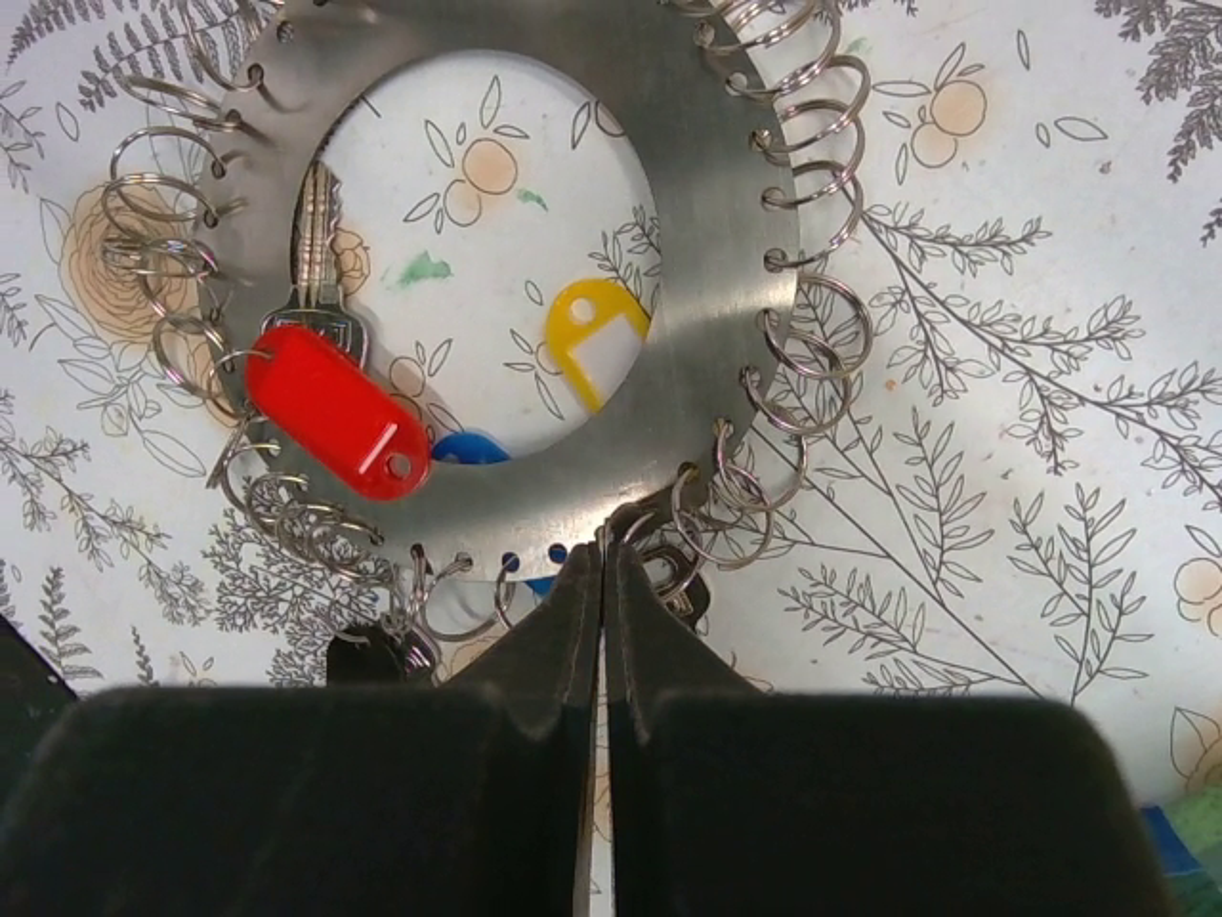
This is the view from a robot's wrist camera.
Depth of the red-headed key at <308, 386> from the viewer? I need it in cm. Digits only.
17.0
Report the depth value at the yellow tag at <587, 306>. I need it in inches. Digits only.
6.4
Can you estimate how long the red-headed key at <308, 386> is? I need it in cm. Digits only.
5.1
